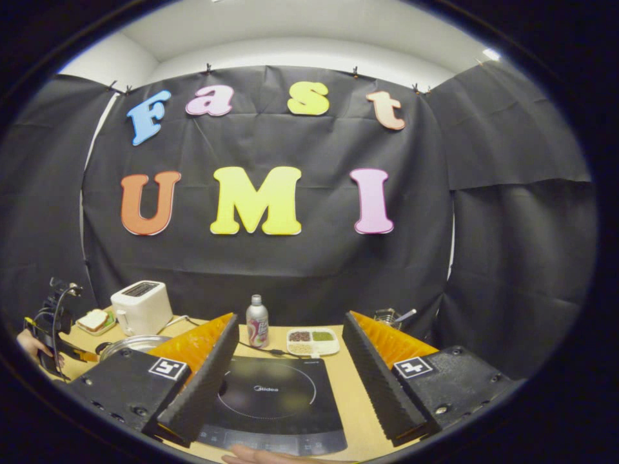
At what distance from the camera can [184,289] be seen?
2.454 ft

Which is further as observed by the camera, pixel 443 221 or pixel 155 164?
pixel 443 221

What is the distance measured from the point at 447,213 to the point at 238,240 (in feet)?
3.19

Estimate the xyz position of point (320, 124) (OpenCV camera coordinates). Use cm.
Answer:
(6.1, -55.9, 83.2)

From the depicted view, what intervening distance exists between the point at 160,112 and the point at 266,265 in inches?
42.33

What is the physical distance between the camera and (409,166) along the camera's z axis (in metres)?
0.84

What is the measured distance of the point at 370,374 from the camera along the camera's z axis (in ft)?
0.27

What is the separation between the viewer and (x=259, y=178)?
812 mm

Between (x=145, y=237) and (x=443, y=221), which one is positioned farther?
(x=443, y=221)

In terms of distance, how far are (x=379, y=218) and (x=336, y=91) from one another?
0.78m

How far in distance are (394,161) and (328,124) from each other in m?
0.35

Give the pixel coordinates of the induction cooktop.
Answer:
[273,403]

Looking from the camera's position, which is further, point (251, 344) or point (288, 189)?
point (288, 189)

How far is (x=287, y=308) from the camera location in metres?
0.81

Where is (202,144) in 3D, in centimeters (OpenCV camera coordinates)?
(-45.8, -44.2, 74.7)

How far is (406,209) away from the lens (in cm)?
84.6

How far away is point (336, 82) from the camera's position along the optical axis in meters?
0.84

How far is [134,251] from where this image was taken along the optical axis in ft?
2.21
